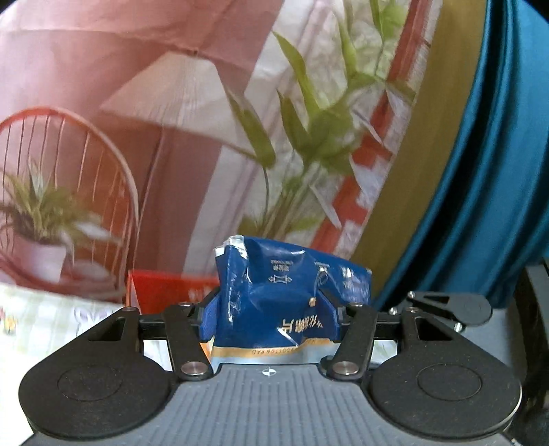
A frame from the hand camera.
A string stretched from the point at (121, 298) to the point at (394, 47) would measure 32.9 inches.
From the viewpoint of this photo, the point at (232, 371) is 2.4 inches away.
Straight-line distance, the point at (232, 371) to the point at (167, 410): 0.8 inches.
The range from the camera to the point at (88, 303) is 14.7 inches.
